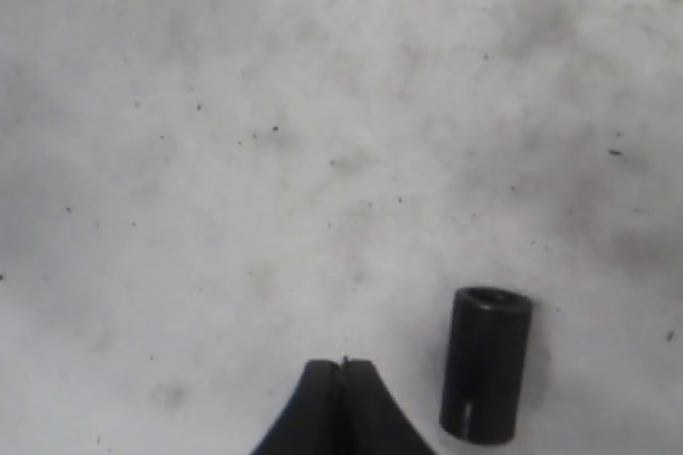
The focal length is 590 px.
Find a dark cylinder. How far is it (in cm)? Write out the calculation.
Position in the image: (490, 318)
Edge pixels: (476, 443), (495, 288)
Size in the image = sqrt((495 - 476)**2 + (443 - 288)**2) = 156 px
Real size ~ 3.7 cm
Distance from the camera = focal length * real size / size in the image = 590 * 3.7 / 156 = 14.0 cm
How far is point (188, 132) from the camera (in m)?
0.16
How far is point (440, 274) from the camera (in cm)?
15.1
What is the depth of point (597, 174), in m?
0.14
